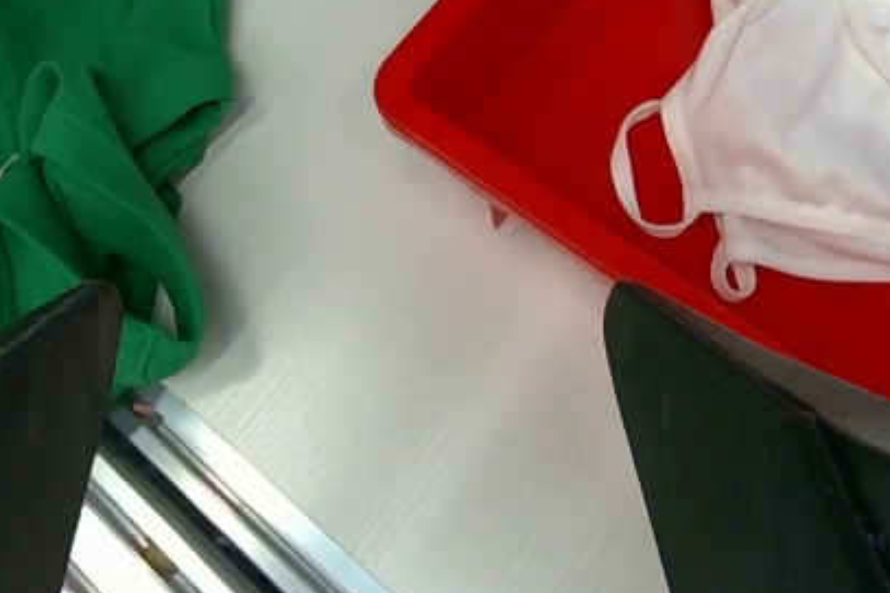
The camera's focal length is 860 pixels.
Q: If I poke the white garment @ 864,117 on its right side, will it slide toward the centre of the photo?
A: yes
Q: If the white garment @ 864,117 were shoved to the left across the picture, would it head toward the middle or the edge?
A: the middle
